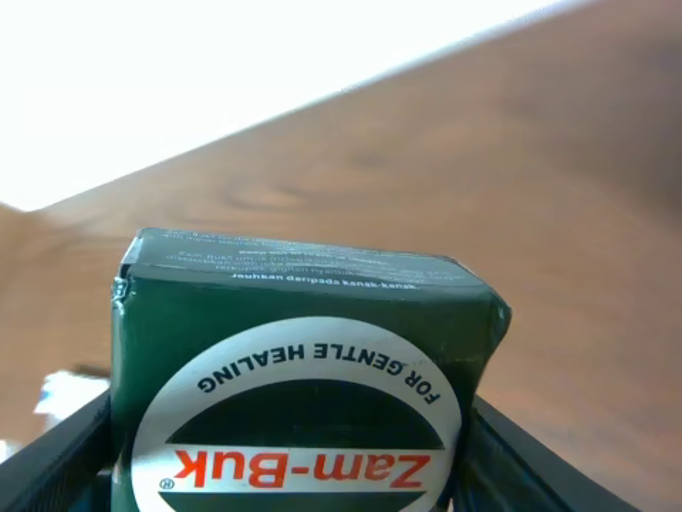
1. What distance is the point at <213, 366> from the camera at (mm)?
The depth is 70 mm.
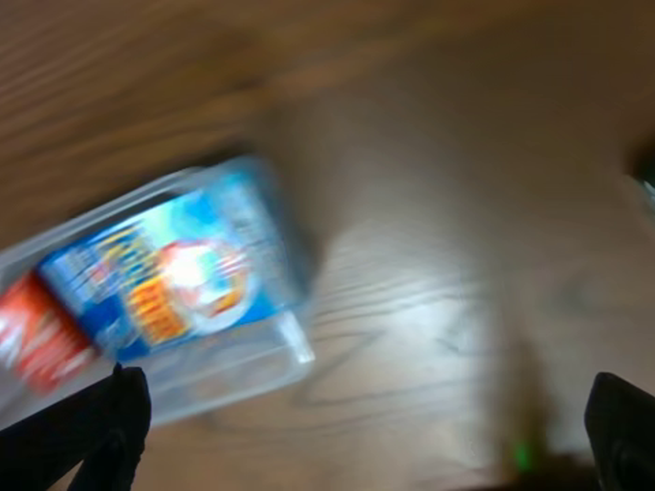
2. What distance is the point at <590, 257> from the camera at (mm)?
The depth is 290 mm.
